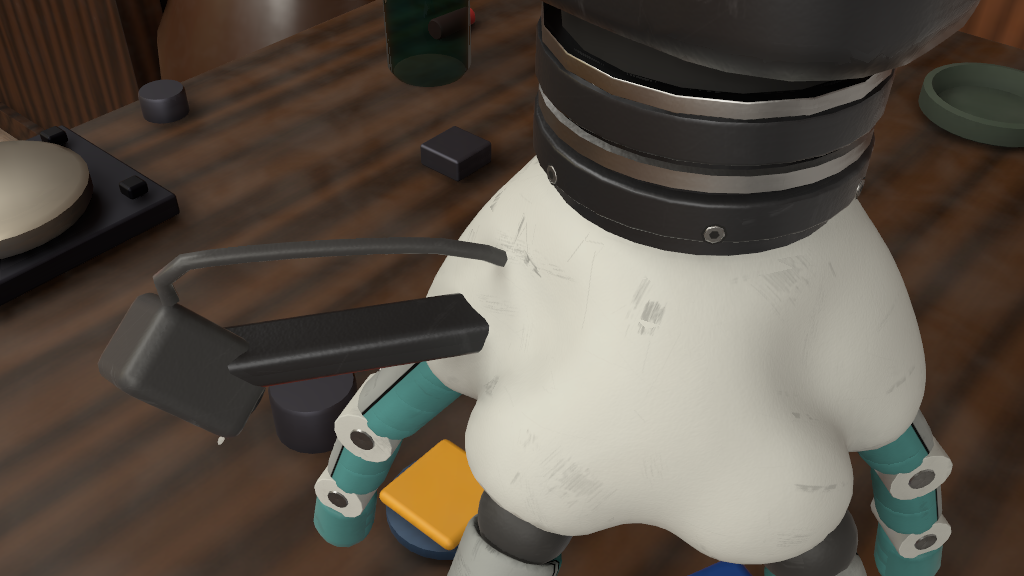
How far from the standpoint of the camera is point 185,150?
0.619 meters

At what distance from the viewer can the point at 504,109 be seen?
2.175 feet

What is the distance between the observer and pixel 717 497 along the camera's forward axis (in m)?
0.168

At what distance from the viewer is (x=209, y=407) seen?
7.01 inches

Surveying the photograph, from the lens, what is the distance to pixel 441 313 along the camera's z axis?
0.622 feet

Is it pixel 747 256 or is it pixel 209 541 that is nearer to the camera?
pixel 747 256

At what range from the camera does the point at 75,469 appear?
1.374ft

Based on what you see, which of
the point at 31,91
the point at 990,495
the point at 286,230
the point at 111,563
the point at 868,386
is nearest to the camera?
the point at 868,386

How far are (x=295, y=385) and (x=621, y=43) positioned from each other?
309 mm

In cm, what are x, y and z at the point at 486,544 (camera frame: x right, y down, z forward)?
(-0.5, 4.9, 18.7)

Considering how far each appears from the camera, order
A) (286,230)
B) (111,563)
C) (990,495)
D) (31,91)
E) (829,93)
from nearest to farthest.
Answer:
(829,93) → (111,563) → (990,495) → (286,230) → (31,91)

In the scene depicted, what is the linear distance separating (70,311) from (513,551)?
38.7 cm

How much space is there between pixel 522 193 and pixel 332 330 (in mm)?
44

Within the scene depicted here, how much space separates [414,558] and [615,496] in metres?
0.232

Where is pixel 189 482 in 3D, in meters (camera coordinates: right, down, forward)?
(-0.136, 0.082, 0.414)

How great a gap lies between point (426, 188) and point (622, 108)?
447mm

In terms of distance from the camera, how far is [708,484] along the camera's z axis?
167 mm

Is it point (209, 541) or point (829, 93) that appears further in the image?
point (209, 541)

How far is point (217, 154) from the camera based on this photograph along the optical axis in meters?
0.616

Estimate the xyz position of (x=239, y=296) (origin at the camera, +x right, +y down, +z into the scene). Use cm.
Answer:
(-14.1, 0.4, 50.9)

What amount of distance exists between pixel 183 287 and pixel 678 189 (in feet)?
1.351

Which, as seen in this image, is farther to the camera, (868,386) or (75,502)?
(75,502)

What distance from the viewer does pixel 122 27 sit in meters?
1.629
